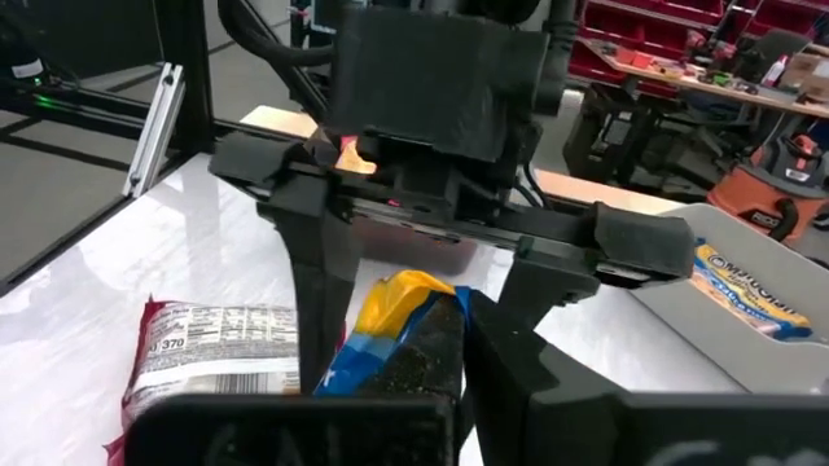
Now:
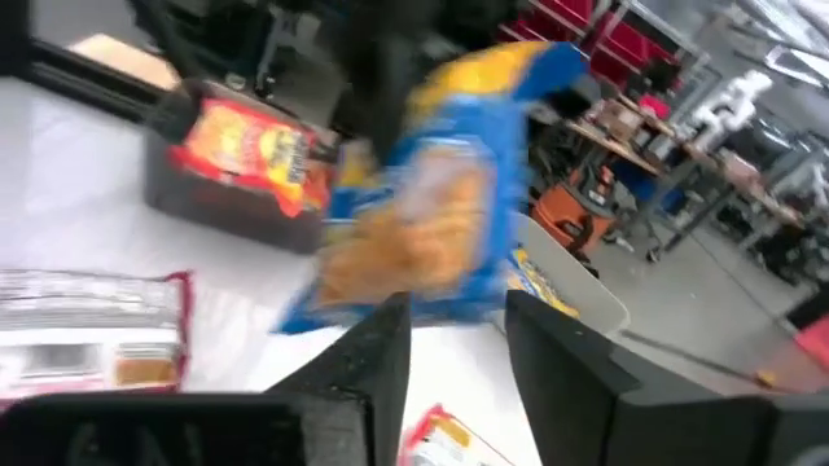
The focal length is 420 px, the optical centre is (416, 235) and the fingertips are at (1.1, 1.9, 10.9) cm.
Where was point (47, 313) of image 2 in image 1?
[226, 346]
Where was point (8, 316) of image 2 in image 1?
[198, 349]
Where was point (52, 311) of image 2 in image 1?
[229, 343]
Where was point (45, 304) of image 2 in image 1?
[224, 337]
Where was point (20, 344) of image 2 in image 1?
[207, 374]
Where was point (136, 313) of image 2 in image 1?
[294, 343]
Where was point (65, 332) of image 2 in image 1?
[240, 362]
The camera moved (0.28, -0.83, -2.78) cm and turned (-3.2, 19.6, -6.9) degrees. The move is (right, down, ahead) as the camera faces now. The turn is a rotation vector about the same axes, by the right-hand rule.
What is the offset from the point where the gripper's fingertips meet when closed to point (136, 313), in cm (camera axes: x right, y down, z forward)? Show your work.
In image 1: (294, 343)
Lens distortion: small, but the parallax is too slight for a reliable depth
Depth by eye ≈ 27.0 cm
Right of the camera ≈ -18.2 cm
Down from the camera ≈ 5.1 cm
From the fingertips = (right, down, depth) - fingertips = (-18.2, 5.1, 27.0) - (1.1, 1.9, 10.9) = (-19.3, 3.2, 16.1) cm
Between the fingers? no
